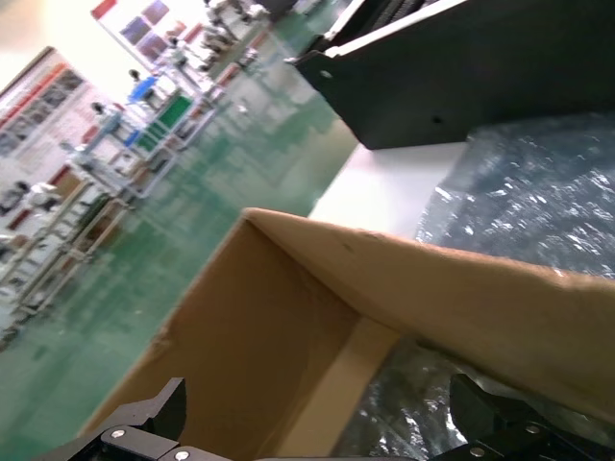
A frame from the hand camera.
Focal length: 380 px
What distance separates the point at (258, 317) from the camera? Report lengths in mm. roughly 302 mm
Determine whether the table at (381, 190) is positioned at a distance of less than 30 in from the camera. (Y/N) Y
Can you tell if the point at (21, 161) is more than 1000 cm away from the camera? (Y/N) N
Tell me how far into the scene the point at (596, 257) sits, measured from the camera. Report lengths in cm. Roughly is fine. roughly 24 cm
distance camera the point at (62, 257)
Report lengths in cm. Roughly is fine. roughly 602 cm
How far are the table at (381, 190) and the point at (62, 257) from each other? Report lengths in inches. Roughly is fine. roughly 270 in
